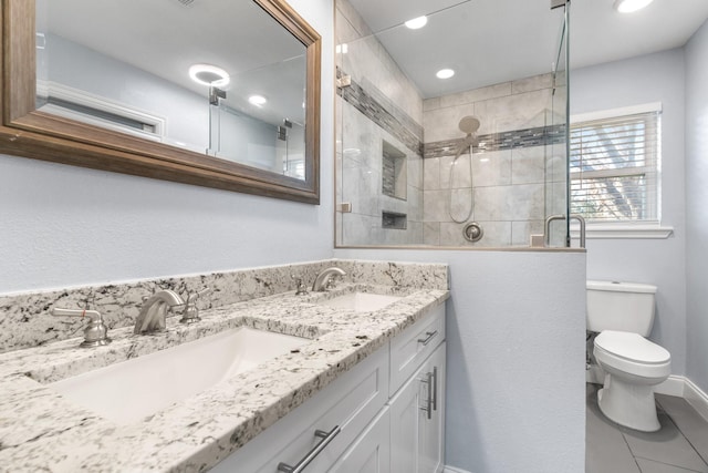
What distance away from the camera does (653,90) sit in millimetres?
2236

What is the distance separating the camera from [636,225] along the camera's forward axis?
2.26 meters

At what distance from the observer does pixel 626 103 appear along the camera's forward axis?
7.57 feet

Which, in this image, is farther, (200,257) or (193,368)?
(200,257)

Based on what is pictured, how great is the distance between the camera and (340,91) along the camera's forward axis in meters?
1.71

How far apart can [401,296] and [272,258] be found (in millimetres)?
577

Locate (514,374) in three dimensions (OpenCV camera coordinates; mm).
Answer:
(653, 561, 1282)

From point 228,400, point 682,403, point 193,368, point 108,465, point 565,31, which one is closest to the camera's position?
point 108,465

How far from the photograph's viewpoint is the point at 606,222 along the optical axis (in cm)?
234

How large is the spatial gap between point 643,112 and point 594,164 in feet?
1.42

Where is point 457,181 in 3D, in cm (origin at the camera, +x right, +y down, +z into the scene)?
(82, -44, 249)

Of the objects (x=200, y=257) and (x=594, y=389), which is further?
(x=594, y=389)

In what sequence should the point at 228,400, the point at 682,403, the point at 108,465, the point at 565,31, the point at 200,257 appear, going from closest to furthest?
the point at 108,465, the point at 228,400, the point at 200,257, the point at 565,31, the point at 682,403

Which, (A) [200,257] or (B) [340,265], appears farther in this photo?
(B) [340,265]

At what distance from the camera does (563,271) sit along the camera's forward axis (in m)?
1.19

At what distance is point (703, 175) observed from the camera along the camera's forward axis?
1.91 meters

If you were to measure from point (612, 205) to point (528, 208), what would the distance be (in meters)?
0.80

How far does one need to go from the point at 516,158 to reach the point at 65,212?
2.46 metres

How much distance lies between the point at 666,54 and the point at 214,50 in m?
2.98

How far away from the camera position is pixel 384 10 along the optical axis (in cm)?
186

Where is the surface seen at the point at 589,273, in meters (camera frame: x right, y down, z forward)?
(1.76, 0.27, 2.37)

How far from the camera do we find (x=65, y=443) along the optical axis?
1.13ft

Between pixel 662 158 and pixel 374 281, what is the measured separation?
7.51ft
